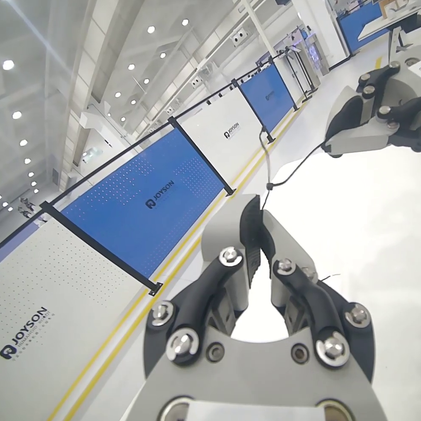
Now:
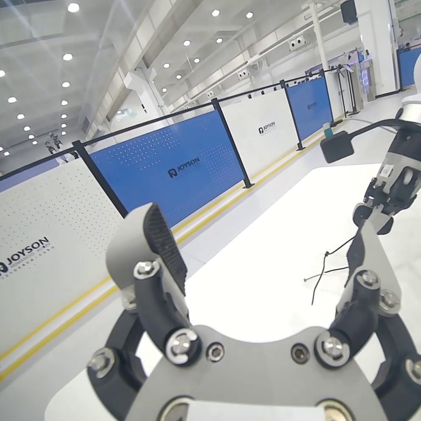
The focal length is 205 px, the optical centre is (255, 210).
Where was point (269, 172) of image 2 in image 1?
[247, 173]
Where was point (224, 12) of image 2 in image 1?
[159, 26]
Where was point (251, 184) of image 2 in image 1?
[233, 190]
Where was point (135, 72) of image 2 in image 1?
[88, 110]
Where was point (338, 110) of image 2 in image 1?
[297, 93]
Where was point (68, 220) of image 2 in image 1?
[60, 282]
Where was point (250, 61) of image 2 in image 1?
[199, 67]
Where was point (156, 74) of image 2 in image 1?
[110, 106]
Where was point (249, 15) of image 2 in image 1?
[185, 22]
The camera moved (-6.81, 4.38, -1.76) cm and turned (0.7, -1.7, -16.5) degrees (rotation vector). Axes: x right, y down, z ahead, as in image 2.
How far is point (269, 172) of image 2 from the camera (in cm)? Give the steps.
Same point in image 1: (247, 173)
Lens distortion: small
Corrected for the turn = (247, 173) rotated by (-0.7, 1.7, 16.5) degrees = (263, 176)
Parallax in x = 263 - 269 = -6 px, too small to triangulate
Depth ≈ 287.7 cm
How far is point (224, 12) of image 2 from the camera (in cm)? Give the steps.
Same point in image 1: (159, 26)
Lens distortion: too large to triangulate
Depth ≈ 399.8 cm
